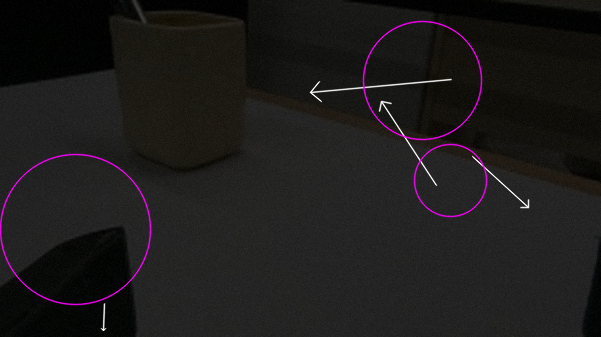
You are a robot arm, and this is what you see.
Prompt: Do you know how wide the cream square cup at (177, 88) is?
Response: 97 mm.

